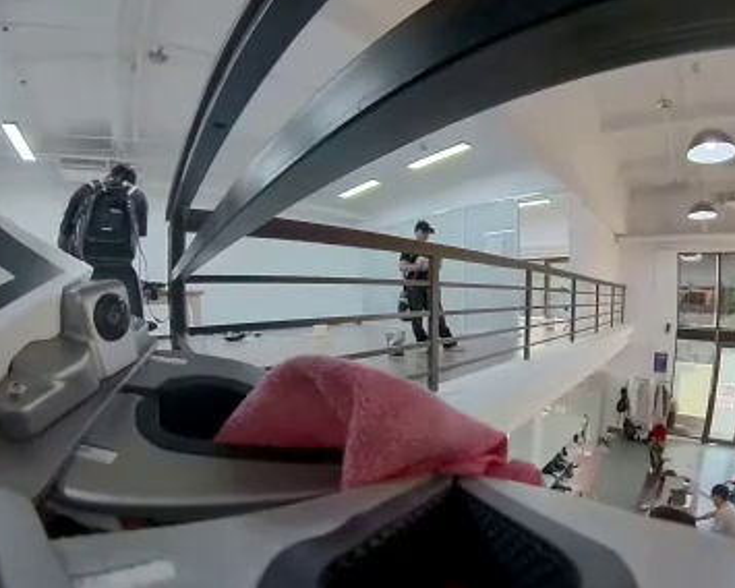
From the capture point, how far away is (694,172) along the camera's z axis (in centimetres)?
342.0

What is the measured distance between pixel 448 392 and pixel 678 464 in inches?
230.10

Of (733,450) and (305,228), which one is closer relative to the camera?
(305,228)

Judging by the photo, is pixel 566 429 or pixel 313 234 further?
pixel 566 429

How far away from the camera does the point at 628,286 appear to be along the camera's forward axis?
16.927ft

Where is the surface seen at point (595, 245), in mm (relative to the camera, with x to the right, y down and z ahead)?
(3675, -902, 4262)

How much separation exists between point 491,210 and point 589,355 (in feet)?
9.793

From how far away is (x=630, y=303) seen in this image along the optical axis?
201.40 inches

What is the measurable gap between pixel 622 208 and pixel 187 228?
267.67 inches

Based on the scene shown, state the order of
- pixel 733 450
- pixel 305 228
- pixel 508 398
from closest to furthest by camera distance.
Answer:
pixel 305 228, pixel 508 398, pixel 733 450

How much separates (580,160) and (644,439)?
588.0 centimetres

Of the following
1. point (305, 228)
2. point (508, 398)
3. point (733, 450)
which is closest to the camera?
point (305, 228)

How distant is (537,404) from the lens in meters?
2.089

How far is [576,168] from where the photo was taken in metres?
3.045

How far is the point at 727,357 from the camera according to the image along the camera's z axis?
3522 millimetres

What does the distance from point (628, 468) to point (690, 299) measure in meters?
3.774

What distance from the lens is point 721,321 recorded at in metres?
3.683

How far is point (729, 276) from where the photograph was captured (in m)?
3.585

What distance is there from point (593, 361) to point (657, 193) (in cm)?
453.7

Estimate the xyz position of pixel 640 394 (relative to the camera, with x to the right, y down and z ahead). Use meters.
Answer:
(5.520, 2.037, 4.627)

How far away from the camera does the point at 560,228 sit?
4200mm

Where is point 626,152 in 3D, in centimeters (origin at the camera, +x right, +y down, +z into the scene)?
(407.2, -252.8, 384.3)

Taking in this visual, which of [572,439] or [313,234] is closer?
[313,234]
